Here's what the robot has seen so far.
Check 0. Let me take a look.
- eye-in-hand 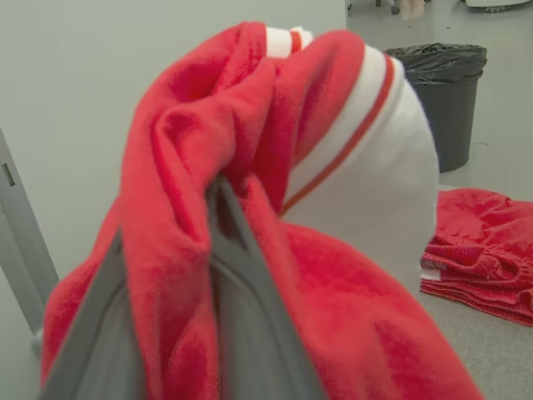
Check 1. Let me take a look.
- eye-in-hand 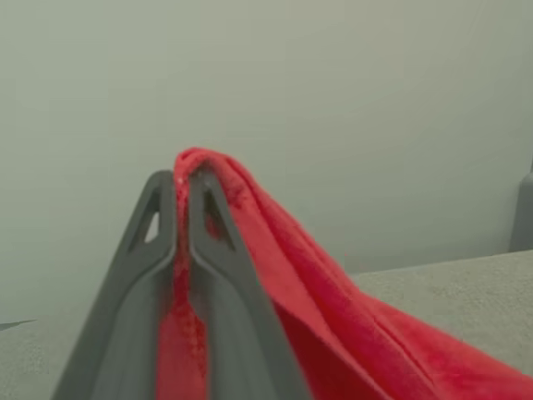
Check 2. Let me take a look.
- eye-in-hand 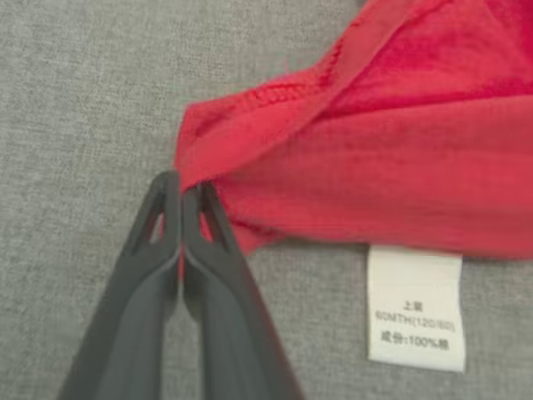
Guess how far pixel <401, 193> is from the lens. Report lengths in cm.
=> 13.3
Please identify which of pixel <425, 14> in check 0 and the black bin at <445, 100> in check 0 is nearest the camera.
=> black bin at <445, 100> in check 0
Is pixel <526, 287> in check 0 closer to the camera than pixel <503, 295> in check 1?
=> no
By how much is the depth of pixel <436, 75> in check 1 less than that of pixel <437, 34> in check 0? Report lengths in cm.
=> 226.2
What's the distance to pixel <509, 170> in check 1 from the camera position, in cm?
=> 64.6
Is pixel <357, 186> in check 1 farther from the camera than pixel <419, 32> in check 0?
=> no
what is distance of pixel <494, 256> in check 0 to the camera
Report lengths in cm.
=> 45.5
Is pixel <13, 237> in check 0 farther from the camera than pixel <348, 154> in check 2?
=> yes
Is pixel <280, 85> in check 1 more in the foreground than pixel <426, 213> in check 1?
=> yes
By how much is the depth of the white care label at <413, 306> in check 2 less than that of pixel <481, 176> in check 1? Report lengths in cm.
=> 50.7
